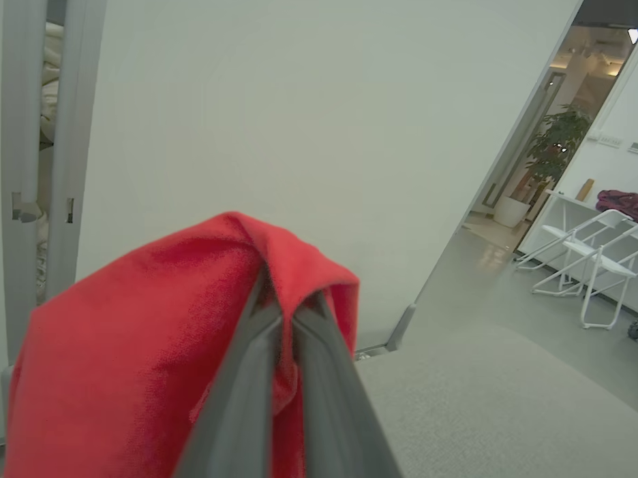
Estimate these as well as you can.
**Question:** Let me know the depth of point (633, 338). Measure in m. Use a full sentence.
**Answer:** Point (633, 338) lies at roughly 2.667m from the camera.

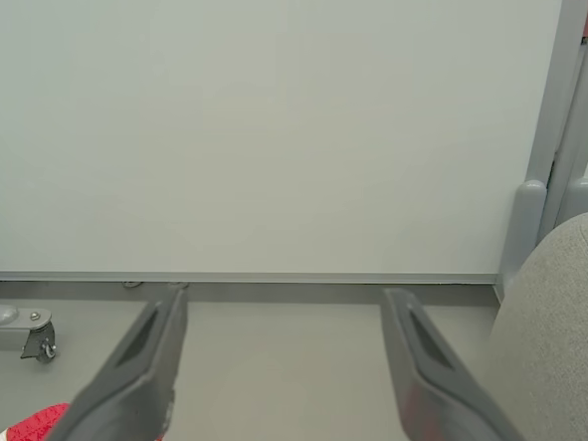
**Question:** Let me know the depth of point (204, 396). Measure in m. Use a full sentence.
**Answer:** Point (204, 396) lies at roughly 0.688m from the camera.

